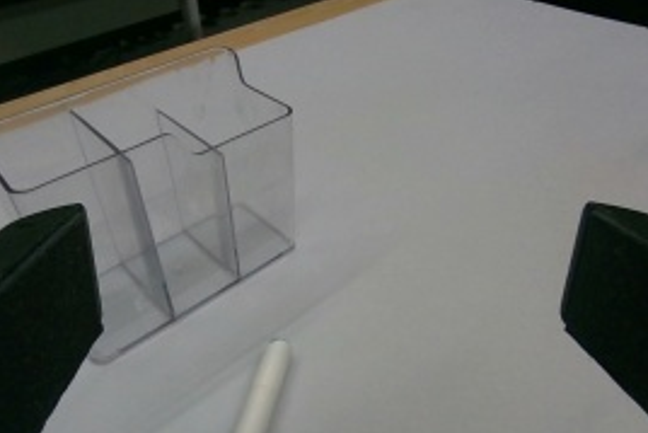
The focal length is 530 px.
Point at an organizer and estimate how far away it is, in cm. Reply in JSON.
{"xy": [160, 148], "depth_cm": 20.7}
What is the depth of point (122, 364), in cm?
25.2
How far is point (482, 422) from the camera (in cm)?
22.2
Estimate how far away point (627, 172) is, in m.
0.351
